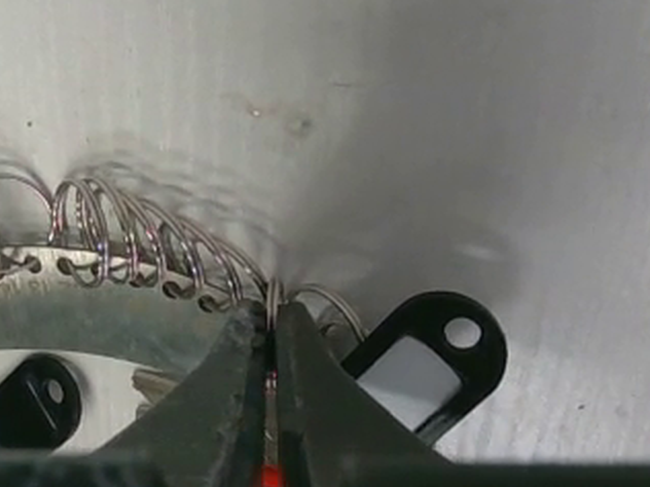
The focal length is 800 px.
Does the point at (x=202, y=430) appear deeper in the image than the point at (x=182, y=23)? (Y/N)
N

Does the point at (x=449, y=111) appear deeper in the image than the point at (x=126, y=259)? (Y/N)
N

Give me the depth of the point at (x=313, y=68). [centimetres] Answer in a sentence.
The camera sees the point at (x=313, y=68) at a depth of 13.8 cm.

